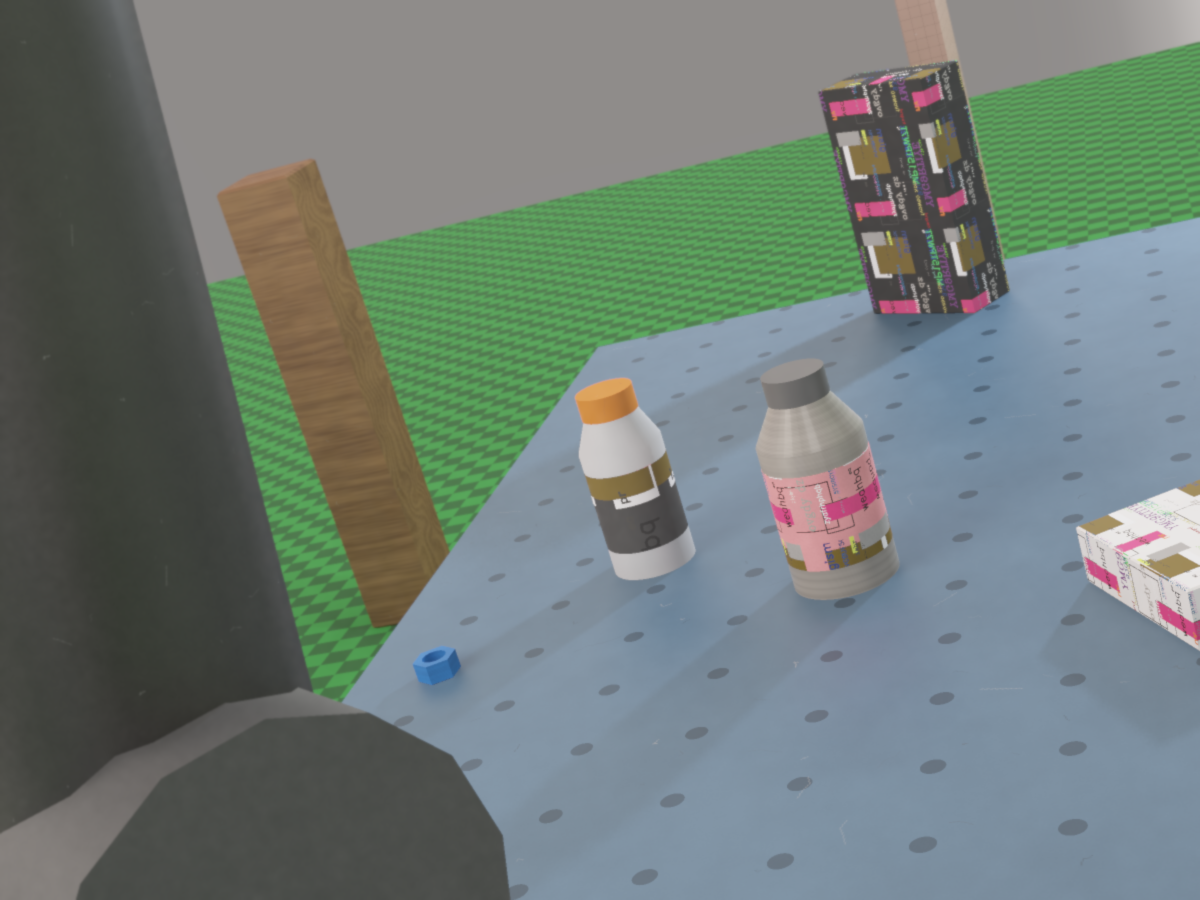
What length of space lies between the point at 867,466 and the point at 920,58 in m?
1.320

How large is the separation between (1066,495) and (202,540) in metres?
0.600

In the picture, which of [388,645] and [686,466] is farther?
[686,466]

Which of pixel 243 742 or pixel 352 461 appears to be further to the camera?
pixel 352 461

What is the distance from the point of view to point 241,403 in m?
4.338

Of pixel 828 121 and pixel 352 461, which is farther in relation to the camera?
pixel 352 461

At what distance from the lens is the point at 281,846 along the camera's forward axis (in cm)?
37.0

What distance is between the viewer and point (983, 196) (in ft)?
3.956

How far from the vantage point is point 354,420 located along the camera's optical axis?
2609 mm

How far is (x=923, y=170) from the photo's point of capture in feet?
3.894

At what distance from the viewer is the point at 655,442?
3.059ft

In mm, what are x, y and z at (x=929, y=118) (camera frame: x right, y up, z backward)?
(209, 211, -1166)

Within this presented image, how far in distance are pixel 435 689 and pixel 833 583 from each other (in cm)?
20.0

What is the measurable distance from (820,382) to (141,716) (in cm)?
51.4

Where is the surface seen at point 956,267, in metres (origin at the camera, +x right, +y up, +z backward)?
(0.233, 0.120, -1.201)

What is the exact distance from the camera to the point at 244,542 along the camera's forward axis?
15.23 inches

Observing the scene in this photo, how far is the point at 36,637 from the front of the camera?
0.361m
